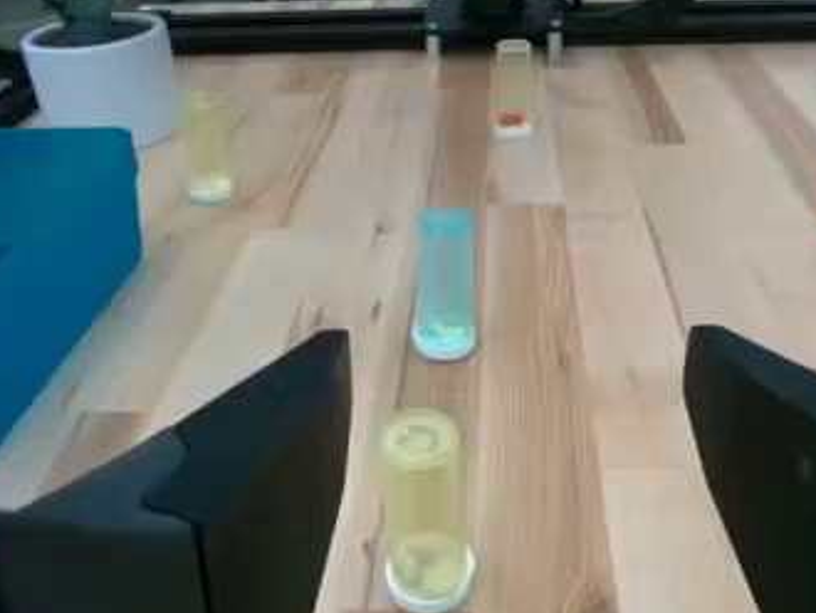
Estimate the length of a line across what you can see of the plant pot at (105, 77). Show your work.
Actual size ≈ 9.3 cm
Edges: (38, 97), (177, 71)
Size in the image = √((177 - 38)² + (97 - 71)²) = 141 px
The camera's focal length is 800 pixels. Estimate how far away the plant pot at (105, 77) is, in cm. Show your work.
Depth = focal length · actual size / size in the image = 800 · 9.3 / 141 = 52.8 cm
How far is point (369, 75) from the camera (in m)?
0.685
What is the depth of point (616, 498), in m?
0.281
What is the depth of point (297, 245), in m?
0.439
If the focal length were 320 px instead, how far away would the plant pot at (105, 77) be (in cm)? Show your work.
Depth = focal length · actual size / size in the image = 320 · 9.3 / 141 = 21.1 cm
